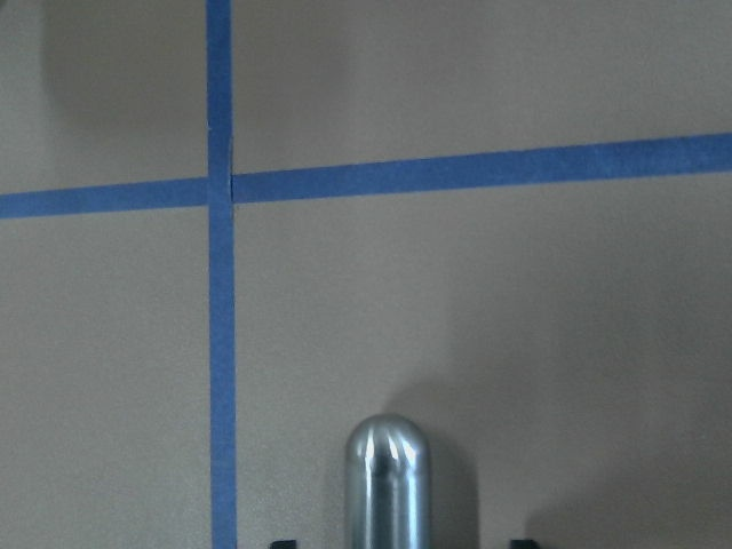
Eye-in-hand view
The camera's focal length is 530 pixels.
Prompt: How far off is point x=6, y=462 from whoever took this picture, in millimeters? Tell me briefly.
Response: Point x=6, y=462 sits 212 millimeters from the camera.

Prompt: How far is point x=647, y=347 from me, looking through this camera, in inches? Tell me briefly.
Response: From the viewpoint of this photo, point x=647, y=347 is 5.5 inches away.

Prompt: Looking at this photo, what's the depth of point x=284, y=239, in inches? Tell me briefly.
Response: Seen from the camera, point x=284, y=239 lies at a depth of 6.8 inches.

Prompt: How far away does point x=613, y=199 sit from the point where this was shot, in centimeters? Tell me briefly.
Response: The distance from the camera to point x=613, y=199 is 14.2 centimeters.

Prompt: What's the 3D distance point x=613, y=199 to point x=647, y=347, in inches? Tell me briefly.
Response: The estimated distance from point x=647, y=347 to point x=613, y=199 is 1.6 inches.

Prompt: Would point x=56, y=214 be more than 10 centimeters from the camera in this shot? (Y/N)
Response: Y

